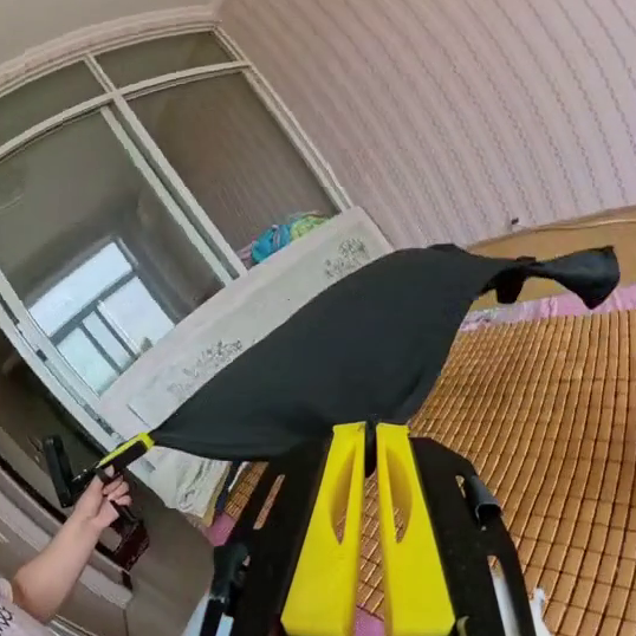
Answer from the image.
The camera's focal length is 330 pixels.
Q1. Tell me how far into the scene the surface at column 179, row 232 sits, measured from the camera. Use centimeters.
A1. 158.0 centimeters.

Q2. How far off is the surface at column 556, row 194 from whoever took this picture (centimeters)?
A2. 131.1 centimeters.

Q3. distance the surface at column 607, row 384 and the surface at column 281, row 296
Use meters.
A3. 1.370 meters.

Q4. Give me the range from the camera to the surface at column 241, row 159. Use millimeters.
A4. 2238 millimeters.

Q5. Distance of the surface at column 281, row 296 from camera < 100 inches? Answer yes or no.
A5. Yes.

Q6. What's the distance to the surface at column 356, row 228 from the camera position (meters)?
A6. 2.005 meters.

